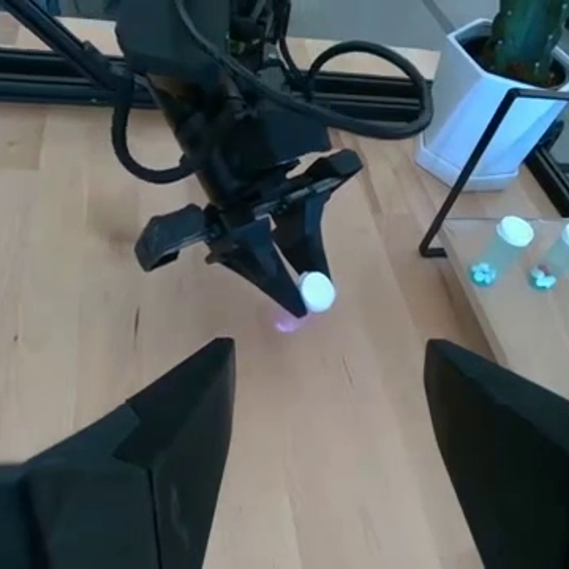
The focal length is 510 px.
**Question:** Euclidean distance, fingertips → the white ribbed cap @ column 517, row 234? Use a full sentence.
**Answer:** The separation between the fingertips and the white ribbed cap @ column 517, row 234 measures 339 millimetres.

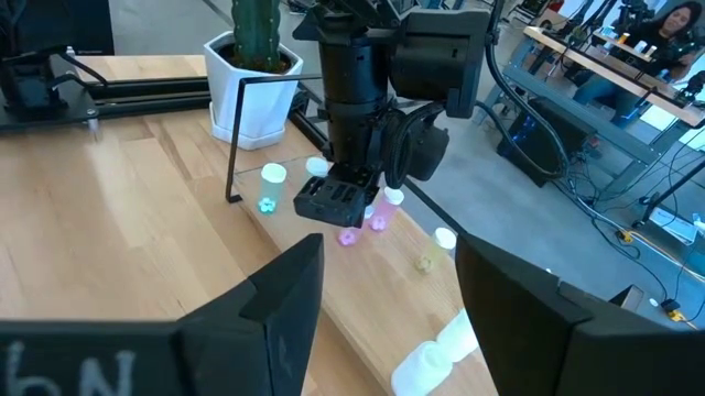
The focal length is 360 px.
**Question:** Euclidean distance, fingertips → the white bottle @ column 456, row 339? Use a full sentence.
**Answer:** The separation between the fingertips and the white bottle @ column 456, row 339 measures 289 millimetres.

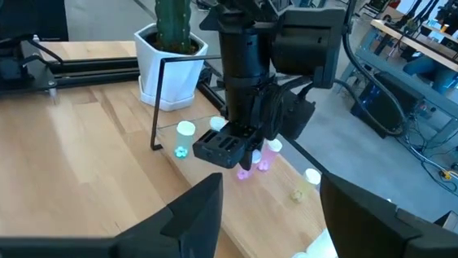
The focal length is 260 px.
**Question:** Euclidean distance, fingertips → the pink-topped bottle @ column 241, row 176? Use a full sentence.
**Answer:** The separation between the fingertips and the pink-topped bottle @ column 241, row 176 measures 337 millimetres.

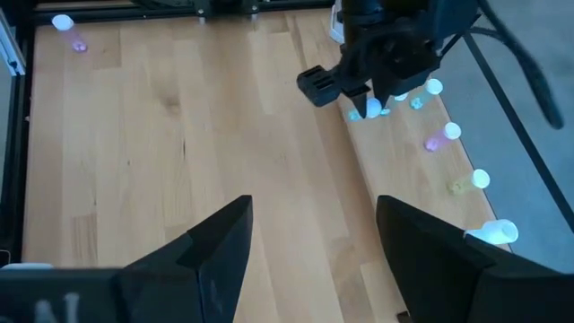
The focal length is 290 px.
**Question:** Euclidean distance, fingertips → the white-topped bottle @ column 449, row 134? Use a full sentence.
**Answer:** The separation between the fingertips and the white-topped bottle @ column 449, row 134 measures 422 millimetres.

